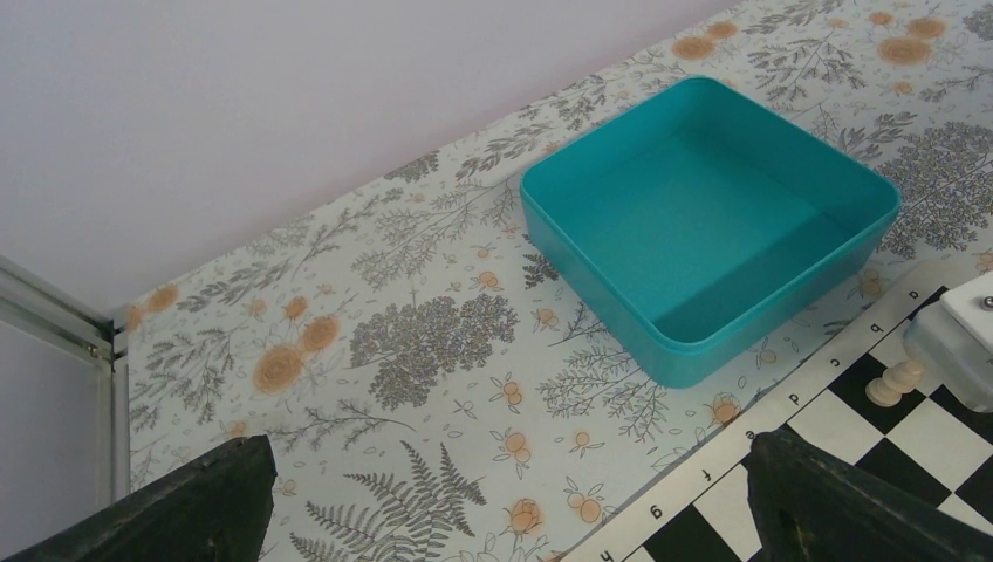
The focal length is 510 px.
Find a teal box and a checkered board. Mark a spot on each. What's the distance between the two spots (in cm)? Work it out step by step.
Teal box: at (705, 217), depth ≈ 39.2 cm
Checkered board: at (918, 444), depth ≈ 28.1 cm
Difference in the image plane ≈ 15.9 cm
Depth difference = 39.2 − 28.1 = 11.1 cm
Total distance = √(difference in the image plane² + depth difference²) = √(15.9² + 11.1²) = 19.4 cm
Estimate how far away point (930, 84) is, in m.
0.427
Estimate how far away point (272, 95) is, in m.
0.413
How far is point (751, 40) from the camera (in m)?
0.504
